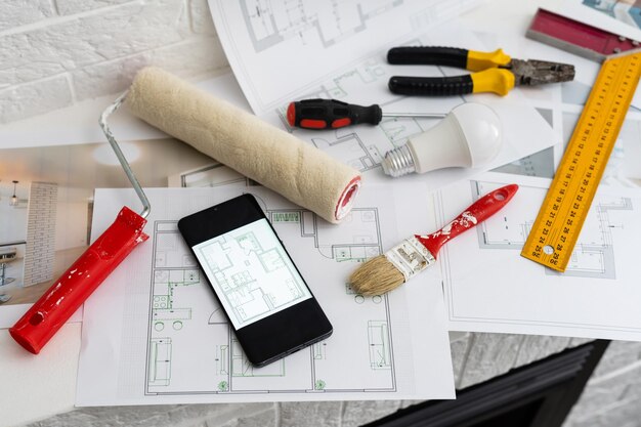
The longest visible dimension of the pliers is 18.9 cm.
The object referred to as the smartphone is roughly 14.7 cm long.
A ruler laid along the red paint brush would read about 17.2 cm.
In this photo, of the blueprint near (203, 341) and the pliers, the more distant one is the pliers.
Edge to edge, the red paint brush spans 2.9 cm.
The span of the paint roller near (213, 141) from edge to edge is 21.7 cm.
